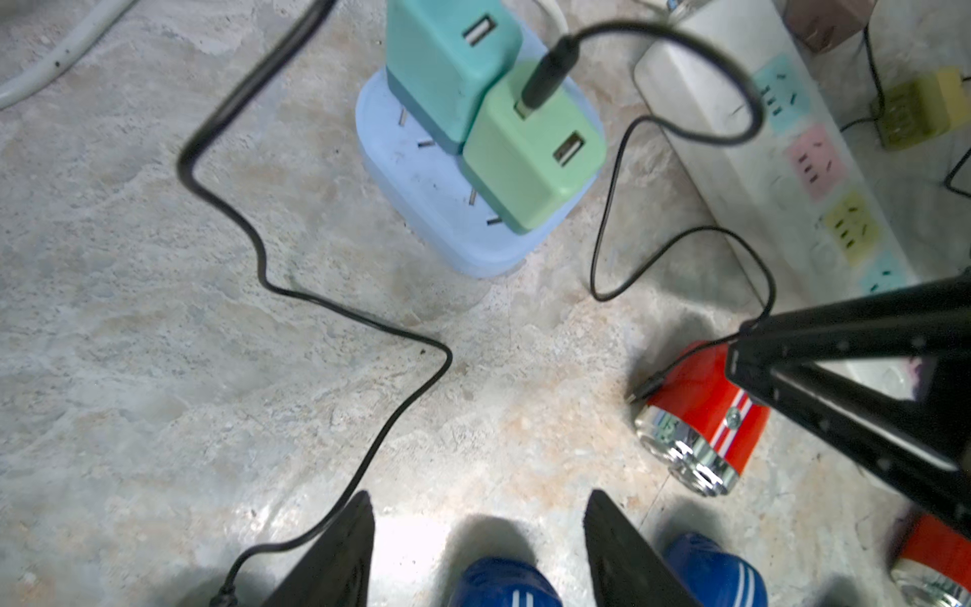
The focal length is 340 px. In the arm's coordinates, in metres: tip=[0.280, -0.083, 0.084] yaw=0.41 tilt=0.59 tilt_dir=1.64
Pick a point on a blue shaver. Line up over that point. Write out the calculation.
Blue shaver: pixel (505, 582)
Where the gripper would land: (446, 431)
Gap right in the picture ≈ 0.025 m
Gap up in the picture ≈ -0.061 m
Picture right, in the arm's axes = (cos(yaw), sin(yaw)) = (cos(0.41), sin(0.41)) = (0.917, 0.399)
Picture up, in the arm's axes = (-sin(yaw), cos(yaw)) = (-0.399, 0.917)
Move = gap right · picture right + gap up · picture up = 0.025 · (0.917, 0.399) + (-0.061) · (-0.399, 0.917) = (0.047, -0.046) m
Target = tip + move = (0.280, -0.083) + (0.047, -0.046) = (0.327, -0.129) m
Length of the move = √(0.047² + (-0.046)²) = 0.066 m
Lined up already (within 0.02 m)? 0.066 ≥ 0.02, so no
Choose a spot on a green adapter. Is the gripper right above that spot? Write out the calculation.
Green adapter: pixel (530, 152)
Where the gripper would land: (446, 431)
Gap right in the picture ≈ 0.016 m
Gap up in the picture ≈ 0.098 m
Picture right, in the arm's axes = (cos(yaw), sin(yaw)) = (cos(0.41), sin(0.41)) = (0.917, 0.399)
Picture up, in the arm's axes = (-sin(yaw), cos(yaw)) = (-0.399, 0.917)
Move = gap right · picture right + gap up · picture up = 0.016 · (0.917, 0.399) + 0.098 · (-0.399, 0.917) = (-0.024, 0.096) m
Target = tip + move = (0.280, -0.083) + (-0.024, 0.096) = (0.256, 0.013) m
Length of the move = √((-0.024)² + 0.096²) = 0.099 m
Lined up (within 0.02 m)? 0.099 ≥ 0.02, so no
